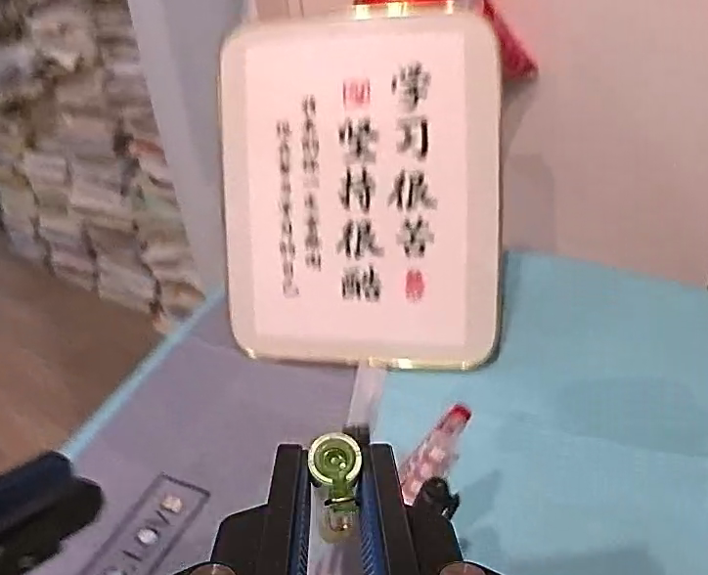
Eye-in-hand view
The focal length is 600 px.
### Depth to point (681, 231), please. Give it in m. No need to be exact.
0.61 meters

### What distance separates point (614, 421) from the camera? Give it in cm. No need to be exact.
36 centimeters

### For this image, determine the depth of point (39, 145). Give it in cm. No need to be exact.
127 centimeters

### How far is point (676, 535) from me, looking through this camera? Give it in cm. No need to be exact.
29 centimeters

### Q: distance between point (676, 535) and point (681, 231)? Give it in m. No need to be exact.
0.43 meters

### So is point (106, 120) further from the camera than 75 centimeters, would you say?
Yes

